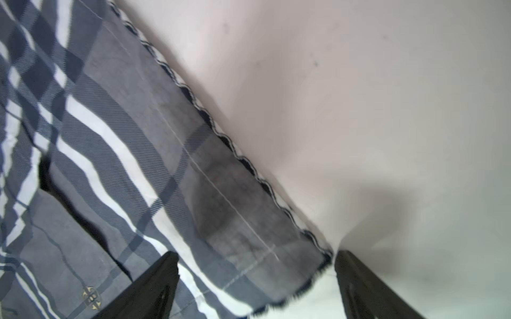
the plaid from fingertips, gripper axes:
0.09 meters to the left; 0.02 meters up; 0.04 meters forward
